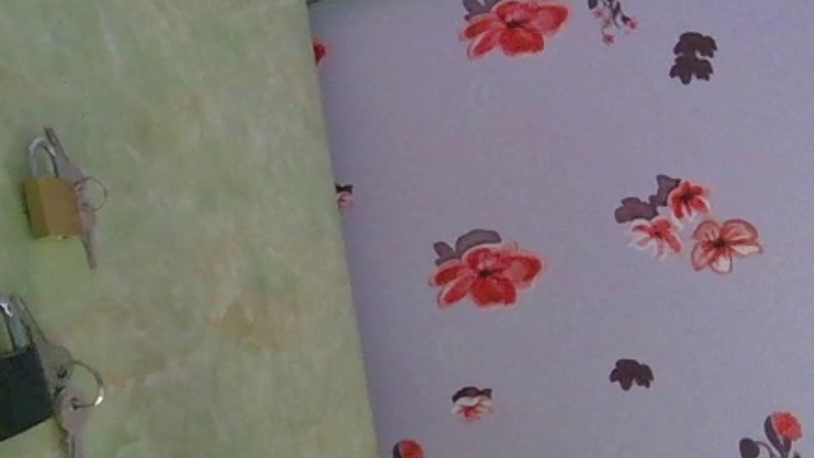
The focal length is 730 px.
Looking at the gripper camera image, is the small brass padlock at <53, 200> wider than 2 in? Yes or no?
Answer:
No.
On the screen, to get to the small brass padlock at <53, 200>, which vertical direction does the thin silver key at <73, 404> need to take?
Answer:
Up.
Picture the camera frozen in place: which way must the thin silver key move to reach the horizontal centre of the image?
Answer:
Right.
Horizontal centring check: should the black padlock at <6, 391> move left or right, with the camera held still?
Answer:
Right.
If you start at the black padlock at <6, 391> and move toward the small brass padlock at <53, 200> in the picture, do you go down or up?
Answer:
Up.
